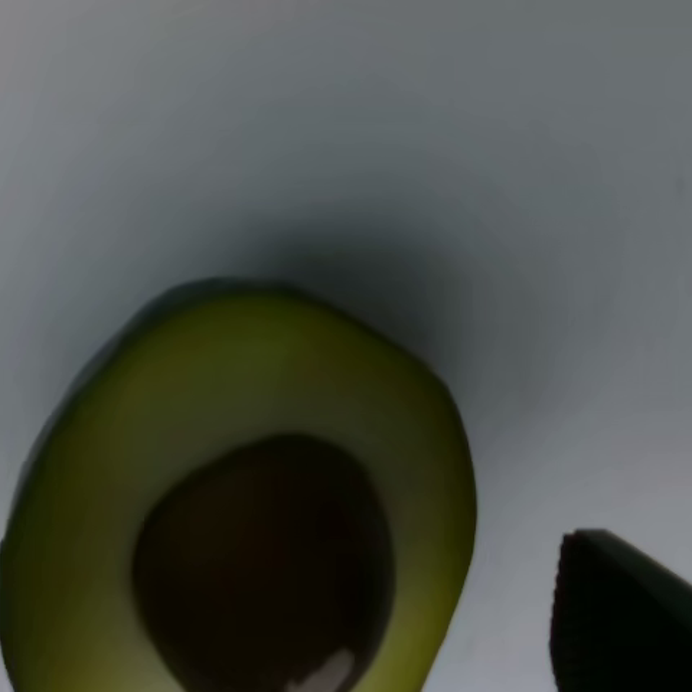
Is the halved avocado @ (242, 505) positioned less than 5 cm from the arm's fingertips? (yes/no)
yes
